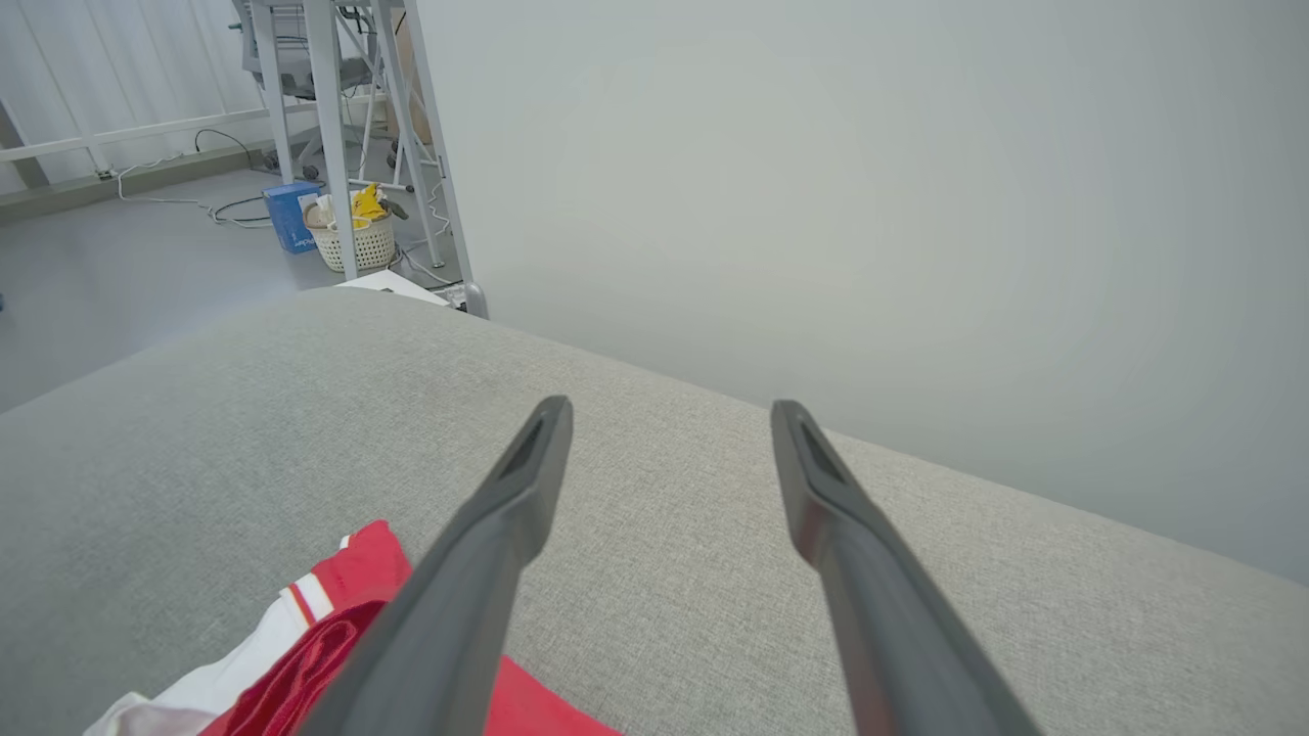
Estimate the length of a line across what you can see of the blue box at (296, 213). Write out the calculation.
True size ≈ 22.9 cm
Edge pixels: (290, 184), (305, 251)
Size in pixels = √((305 - 290)² + (251 - 184)²) = 69 px
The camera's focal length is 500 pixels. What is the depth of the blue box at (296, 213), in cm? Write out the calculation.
Depth = focal length · true size / size in pixels = 500 · 22.9 / 69 = 165.9 cm
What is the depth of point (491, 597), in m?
0.069
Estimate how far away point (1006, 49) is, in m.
0.379
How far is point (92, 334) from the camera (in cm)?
140.4
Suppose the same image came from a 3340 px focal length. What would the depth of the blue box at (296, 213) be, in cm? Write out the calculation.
Depth = focal length · true size / size in pixels = 3340 · 22.9 / 69 = 1108.5 cm
